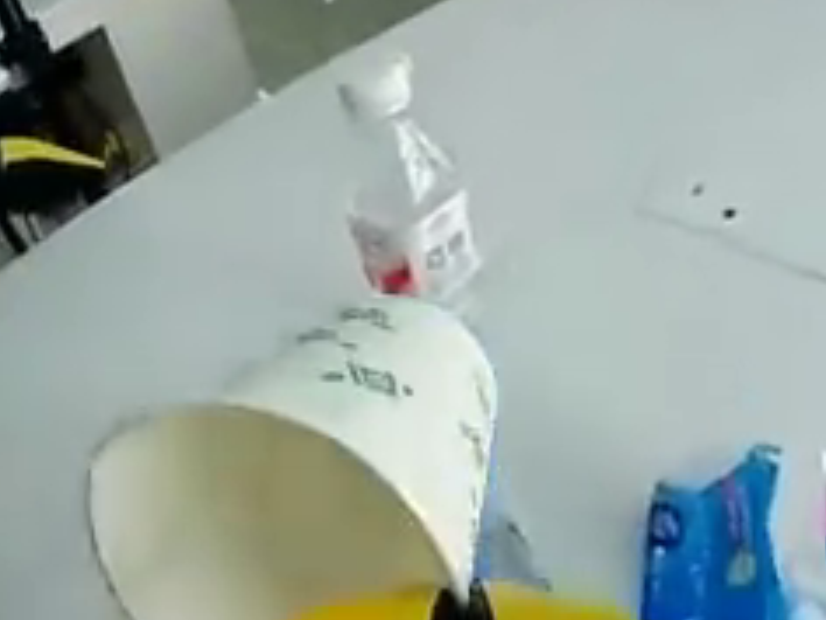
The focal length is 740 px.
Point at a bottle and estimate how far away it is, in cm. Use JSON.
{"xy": [411, 204], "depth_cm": 33.8}
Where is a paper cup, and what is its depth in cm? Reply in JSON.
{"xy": [327, 485], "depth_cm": 11.9}
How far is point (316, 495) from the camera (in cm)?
11.9
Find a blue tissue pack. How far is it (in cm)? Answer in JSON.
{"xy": [771, 611], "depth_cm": 22.6}
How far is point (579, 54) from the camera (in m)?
0.726
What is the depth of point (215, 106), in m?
2.214
